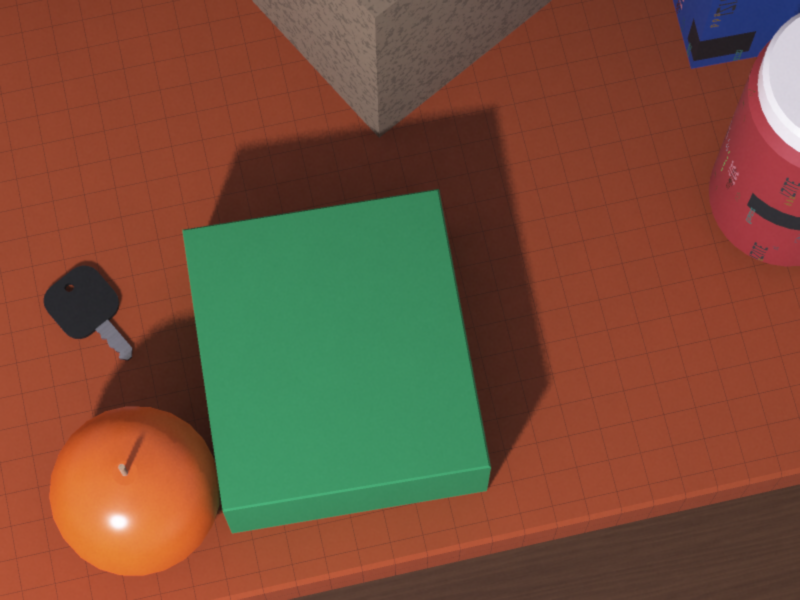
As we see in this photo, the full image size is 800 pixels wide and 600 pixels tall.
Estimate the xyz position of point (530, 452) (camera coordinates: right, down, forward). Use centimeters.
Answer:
(5.5, 6.4, 84.4)

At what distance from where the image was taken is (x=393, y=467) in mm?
797

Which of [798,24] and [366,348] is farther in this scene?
[366,348]

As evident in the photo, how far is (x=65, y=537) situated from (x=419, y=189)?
217 mm

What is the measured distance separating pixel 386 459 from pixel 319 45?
18.7 cm

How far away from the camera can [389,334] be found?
813 mm

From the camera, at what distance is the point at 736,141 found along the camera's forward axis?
803 millimetres

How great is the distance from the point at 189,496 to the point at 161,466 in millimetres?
16

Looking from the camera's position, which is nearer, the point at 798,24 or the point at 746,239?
the point at 798,24

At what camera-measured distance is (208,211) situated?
2.879 feet

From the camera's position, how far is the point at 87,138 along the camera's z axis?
888 millimetres

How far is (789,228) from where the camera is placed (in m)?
0.820

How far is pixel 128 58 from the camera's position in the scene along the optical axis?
90.0cm

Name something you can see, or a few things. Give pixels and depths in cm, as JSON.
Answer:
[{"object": "box", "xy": [335, 361], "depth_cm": 81.0}]

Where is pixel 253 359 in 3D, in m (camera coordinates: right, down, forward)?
(-0.059, 0.024, 0.810)

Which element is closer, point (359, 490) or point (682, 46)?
point (359, 490)

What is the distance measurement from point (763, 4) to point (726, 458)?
19.1 centimetres

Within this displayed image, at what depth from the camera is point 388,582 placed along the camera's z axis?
5.257ft
